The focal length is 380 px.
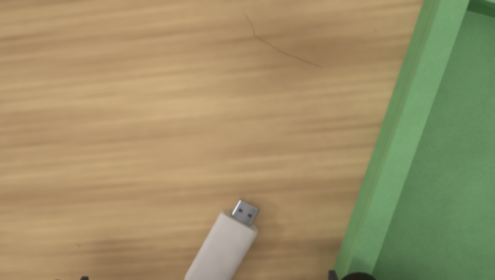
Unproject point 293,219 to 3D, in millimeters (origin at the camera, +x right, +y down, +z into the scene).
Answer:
(16, 28, 133)

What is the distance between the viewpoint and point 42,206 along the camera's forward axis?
0.140 meters

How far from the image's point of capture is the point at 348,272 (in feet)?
0.388

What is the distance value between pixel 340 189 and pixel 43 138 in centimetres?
10.7

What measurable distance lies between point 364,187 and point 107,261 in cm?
9.7

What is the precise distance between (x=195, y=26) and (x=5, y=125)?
0.078 m

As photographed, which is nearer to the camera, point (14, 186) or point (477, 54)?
point (477, 54)

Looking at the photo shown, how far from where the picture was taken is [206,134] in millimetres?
131

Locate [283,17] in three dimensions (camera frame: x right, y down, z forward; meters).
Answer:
(0.012, -0.040, 0.123)

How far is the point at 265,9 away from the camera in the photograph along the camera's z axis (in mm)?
123

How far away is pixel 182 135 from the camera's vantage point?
132 millimetres

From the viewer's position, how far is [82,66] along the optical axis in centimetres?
13.1

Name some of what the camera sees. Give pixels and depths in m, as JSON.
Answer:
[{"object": "plug", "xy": [225, 244], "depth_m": 0.131}]

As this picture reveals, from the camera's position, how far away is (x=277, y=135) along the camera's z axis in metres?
0.129

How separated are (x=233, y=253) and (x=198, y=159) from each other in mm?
35

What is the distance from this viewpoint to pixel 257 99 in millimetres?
128
